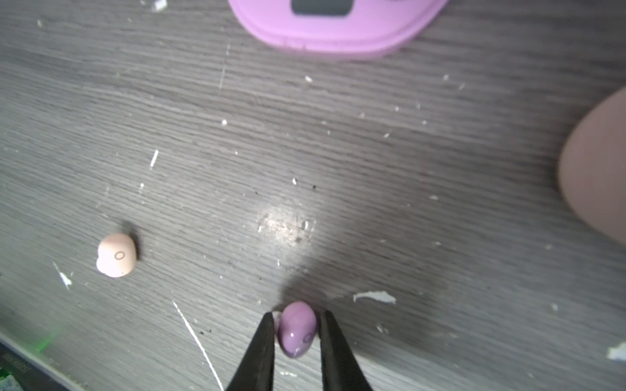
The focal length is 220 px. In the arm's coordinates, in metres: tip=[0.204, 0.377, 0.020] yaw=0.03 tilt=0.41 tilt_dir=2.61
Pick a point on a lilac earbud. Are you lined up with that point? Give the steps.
Lilac earbud: pixel (297, 333)
Spot straight below the gripper: (296, 322)
Error right in the picture ≈ 0.003 m
Error up in the picture ≈ 0.001 m
Picture right, in the arm's axes = (cos(yaw), sin(yaw)) = (cos(0.03), sin(0.03)) = (1.000, 0.030)
Picture up, in the arm's axes = (-sin(yaw), cos(yaw)) = (-0.030, 1.000)
Move = error right × picture right + error up × picture up = 0.003 × (1.000, 0.030) + 0.001 × (-0.030, 1.000) = (0.003, 0.001) m
New position = tip + move = (0.204, 0.377) + (0.003, 0.001) = (0.207, 0.378) m
Distance to move = √(0.003² + 0.001²) = 0.003 m
Lined up (within 0.02 m)? 0.003 < 0.02, so yes
